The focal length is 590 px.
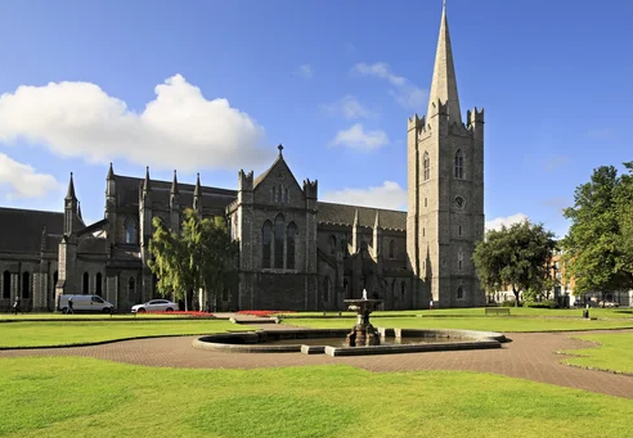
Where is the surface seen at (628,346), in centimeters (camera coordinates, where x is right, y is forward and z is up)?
(1200, 2235, -490)

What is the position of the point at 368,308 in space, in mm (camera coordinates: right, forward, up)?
(2065, 23242, -3568)

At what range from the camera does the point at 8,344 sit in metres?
21.9

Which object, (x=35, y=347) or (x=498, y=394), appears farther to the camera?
(x=35, y=347)

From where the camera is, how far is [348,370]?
1498 centimetres

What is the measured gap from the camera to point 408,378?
13.7 meters

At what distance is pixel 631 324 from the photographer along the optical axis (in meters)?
37.7

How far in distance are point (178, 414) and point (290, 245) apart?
5835cm

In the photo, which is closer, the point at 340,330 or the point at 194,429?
the point at 194,429

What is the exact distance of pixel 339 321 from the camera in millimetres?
39137

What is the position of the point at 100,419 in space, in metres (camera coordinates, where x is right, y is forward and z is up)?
(-3.45, 9.51, -3.21)

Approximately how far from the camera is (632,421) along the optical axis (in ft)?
30.3

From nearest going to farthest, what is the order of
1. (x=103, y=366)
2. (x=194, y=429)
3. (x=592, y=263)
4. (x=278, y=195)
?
1. (x=194, y=429)
2. (x=103, y=366)
3. (x=592, y=263)
4. (x=278, y=195)

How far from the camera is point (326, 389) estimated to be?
12151mm

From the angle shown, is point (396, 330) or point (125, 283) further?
point (125, 283)

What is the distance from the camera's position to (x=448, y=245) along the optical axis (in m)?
78.7

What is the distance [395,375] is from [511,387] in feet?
9.08

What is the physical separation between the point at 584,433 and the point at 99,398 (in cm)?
841

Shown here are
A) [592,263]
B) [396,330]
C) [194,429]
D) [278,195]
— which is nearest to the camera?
[194,429]

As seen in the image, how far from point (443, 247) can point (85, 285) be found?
44412 millimetres

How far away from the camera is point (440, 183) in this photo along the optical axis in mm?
79154

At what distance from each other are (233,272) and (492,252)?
95.9 feet

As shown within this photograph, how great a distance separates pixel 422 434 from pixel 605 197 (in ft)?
205
